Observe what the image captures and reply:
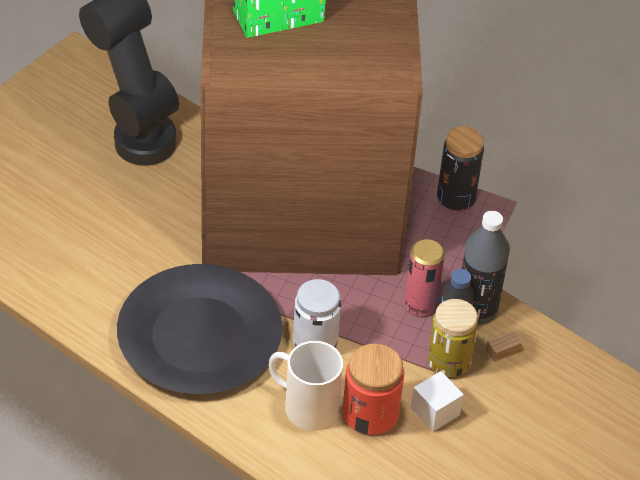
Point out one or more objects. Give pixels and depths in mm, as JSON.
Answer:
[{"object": "bottle", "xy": [487, 265], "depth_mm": 2686}, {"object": "plate", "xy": [199, 328], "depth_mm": 2759}]

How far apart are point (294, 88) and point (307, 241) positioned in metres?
0.332

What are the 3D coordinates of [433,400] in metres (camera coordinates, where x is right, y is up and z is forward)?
(0.170, -0.240, 2.631)

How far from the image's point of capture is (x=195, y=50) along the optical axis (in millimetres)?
4329

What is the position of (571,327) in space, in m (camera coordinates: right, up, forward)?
(0.544, -0.189, 3.808)

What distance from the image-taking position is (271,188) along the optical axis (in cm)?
269.5

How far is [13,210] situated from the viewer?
9.558 ft

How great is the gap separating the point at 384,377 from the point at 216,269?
1.290 ft

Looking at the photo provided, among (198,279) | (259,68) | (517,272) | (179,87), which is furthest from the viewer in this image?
(179,87)

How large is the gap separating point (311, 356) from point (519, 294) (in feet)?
4.279

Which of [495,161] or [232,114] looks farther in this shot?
[495,161]

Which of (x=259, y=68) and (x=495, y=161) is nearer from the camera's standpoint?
(x=259, y=68)

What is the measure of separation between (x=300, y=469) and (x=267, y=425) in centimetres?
9.2

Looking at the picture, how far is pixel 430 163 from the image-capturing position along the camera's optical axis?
411.2cm

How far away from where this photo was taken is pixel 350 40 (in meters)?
2.615

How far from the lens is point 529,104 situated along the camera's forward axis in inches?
167.61

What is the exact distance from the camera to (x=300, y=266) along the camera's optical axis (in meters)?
2.835

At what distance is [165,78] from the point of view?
2.937 meters
